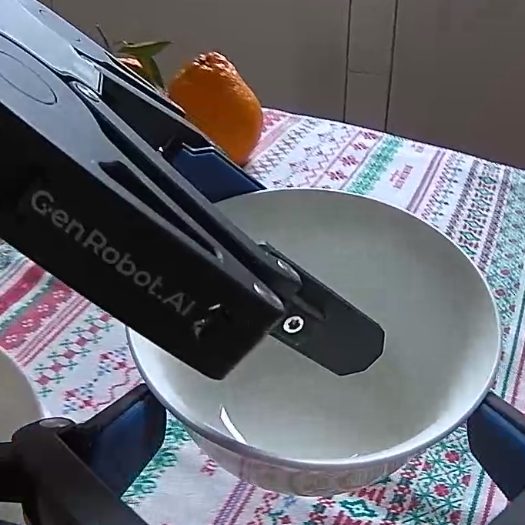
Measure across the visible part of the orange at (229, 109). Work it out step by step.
Actual size ≈ 8.5 cm
Opposite edges: (182, 65), (260, 138)
Size in pixels = √((260 - 182)² + (138 - 65)²) = 107 px
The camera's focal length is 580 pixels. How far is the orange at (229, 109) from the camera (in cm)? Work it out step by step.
Distance = focal length · actual size / size in pixels = 580 · 8.5 / 107 = 46.1 cm
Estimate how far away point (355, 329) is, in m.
0.14
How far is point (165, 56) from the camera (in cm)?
117.2
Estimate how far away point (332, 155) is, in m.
0.49
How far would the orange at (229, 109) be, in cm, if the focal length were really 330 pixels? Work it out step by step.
Distance = focal length · actual size / size in pixels = 330 · 8.5 / 107 = 26.2 cm
